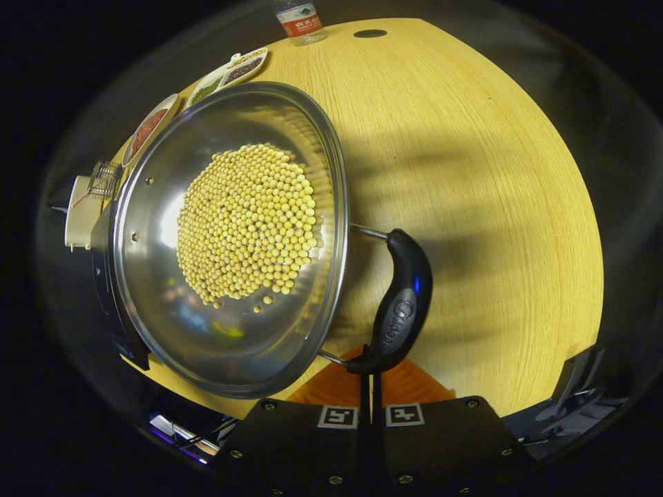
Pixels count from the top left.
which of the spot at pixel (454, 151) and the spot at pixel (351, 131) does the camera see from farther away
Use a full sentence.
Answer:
Between the spot at pixel (351, 131) and the spot at pixel (454, 151), the one that lies farther from the camera is the spot at pixel (351, 131).
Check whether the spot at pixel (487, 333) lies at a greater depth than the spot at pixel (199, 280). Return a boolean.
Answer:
false
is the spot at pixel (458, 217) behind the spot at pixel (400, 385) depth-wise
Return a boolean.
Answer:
true
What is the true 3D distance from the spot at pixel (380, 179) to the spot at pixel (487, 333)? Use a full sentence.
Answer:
The straight-line distance between the spot at pixel (380, 179) and the spot at pixel (487, 333) is 16.3 cm.
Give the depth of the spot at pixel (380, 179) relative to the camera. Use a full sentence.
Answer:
Looking through the camera, the spot at pixel (380, 179) is about 16.2 cm away.
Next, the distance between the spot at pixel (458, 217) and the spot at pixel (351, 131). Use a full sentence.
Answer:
A string stretched from the spot at pixel (458, 217) to the spot at pixel (351, 131) would measure 12.5 cm.
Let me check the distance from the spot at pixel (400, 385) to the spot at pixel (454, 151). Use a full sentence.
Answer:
From the spot at pixel (400, 385) to the spot at pixel (454, 151) it is 19.2 cm.
